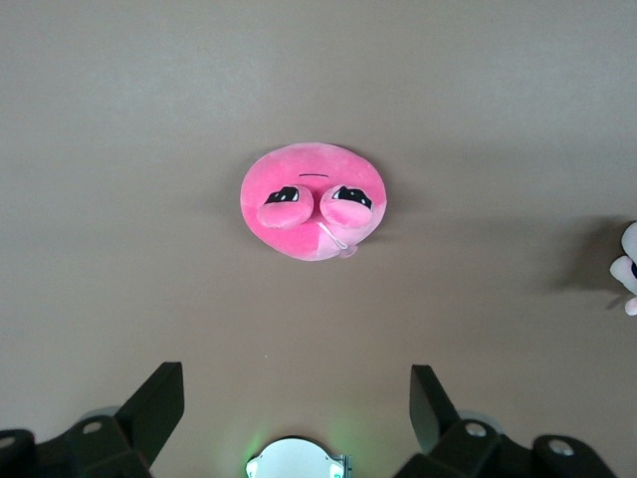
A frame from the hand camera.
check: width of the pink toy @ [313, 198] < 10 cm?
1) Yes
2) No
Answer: 2) No
